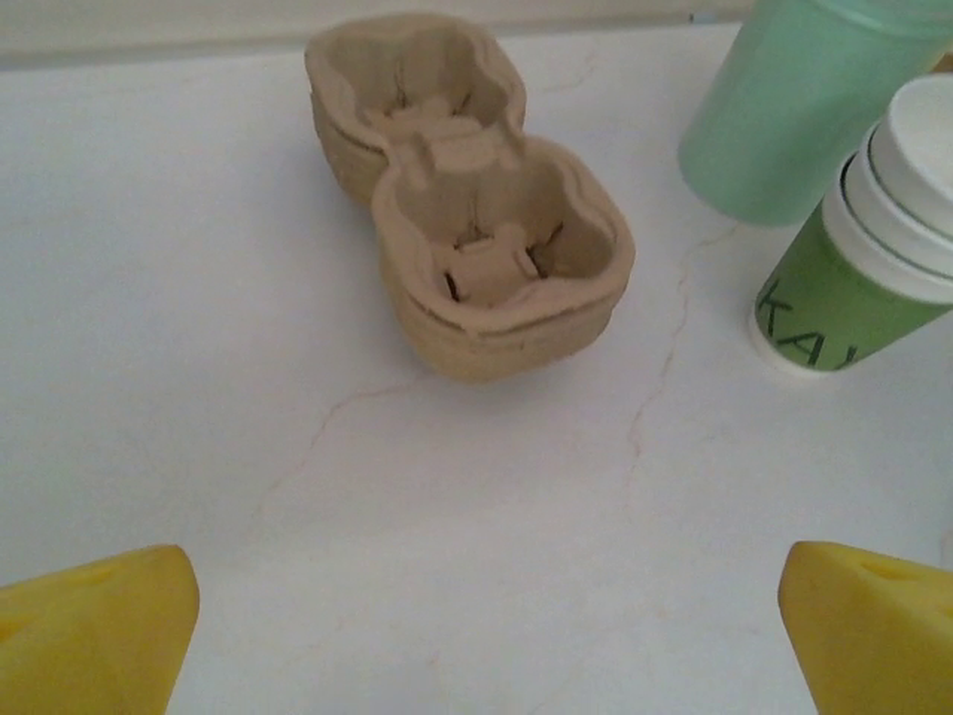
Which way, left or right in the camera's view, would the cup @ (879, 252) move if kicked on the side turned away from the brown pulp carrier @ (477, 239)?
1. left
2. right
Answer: 1. left
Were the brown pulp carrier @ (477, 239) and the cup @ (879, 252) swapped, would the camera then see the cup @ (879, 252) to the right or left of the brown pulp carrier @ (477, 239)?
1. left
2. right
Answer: 1. left
